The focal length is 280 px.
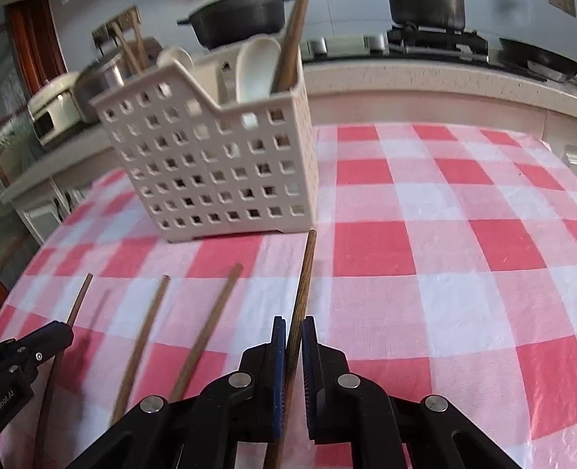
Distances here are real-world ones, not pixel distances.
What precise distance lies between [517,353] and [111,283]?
0.319 m

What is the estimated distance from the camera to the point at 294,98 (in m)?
0.152

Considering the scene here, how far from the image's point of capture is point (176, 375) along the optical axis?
5.64 inches

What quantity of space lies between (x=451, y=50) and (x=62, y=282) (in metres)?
0.792

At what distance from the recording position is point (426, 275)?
0.546 ft

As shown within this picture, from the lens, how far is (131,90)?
5.95 inches

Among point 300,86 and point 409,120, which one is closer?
point 300,86

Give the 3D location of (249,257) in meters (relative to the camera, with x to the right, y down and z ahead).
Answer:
(-0.030, 0.017, 0.212)

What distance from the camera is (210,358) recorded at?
0.150 metres

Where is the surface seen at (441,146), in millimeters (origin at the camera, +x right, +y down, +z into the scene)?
(192, -114, 306)

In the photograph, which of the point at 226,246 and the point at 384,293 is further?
the point at 226,246

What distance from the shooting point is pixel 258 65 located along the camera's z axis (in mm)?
196

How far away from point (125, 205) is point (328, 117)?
32.3cm

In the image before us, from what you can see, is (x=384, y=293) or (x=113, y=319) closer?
(x=384, y=293)

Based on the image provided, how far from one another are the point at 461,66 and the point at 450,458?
1.582 ft

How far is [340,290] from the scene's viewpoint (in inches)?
6.76

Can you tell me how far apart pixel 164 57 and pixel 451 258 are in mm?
278

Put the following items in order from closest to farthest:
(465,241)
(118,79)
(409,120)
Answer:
(465,241) < (409,120) < (118,79)

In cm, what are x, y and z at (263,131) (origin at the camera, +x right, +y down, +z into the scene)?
(-1.5, -6.5, 16.8)

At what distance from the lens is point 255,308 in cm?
17.4

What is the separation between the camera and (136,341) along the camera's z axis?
167 mm

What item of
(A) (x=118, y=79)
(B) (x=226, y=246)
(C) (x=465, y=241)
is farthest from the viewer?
(A) (x=118, y=79)

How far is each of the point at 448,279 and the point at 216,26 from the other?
657 mm
